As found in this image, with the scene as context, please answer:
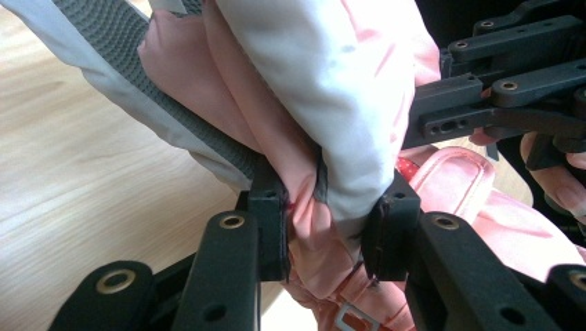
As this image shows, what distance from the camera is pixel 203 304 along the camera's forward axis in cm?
5.0

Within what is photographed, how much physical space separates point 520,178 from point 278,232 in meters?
0.470

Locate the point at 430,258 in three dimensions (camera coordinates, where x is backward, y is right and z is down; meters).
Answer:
(-0.065, 0.030, 0.020)

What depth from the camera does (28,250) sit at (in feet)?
0.542

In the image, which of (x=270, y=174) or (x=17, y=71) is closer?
(x=270, y=174)

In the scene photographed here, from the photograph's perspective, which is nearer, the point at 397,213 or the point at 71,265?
the point at 397,213

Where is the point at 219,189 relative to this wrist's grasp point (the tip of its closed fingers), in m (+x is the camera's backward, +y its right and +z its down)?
(-0.112, -0.065, 0.010)

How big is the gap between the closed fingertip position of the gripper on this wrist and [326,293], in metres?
0.038

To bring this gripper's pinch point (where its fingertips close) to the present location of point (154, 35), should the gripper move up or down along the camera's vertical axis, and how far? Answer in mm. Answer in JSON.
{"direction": "up", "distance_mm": 42}

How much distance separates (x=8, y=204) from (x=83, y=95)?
8.4 centimetres

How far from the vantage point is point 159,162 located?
8.46 inches

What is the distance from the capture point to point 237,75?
7.4 centimetres

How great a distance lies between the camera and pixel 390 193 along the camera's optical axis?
0.078m

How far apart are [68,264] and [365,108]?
191 mm

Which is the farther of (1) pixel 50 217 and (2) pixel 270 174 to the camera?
(1) pixel 50 217

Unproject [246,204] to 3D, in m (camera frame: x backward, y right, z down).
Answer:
(-0.085, -0.013, 0.011)

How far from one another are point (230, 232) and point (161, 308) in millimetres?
20

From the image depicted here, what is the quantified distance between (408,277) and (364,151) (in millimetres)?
36

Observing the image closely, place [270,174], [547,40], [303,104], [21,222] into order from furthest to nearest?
[21,222], [547,40], [270,174], [303,104]

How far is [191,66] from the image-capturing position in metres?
0.080

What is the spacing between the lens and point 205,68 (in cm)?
7.9

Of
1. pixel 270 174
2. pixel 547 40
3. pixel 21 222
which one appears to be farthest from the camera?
pixel 21 222

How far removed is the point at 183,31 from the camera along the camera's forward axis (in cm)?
7.7

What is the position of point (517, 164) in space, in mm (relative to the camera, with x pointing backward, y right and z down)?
(-425, 321, -2)

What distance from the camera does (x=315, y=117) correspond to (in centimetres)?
6.6

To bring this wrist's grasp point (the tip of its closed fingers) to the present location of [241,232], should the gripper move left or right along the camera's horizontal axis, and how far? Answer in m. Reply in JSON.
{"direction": "left", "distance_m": 0.021}

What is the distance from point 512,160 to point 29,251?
1.741 ft
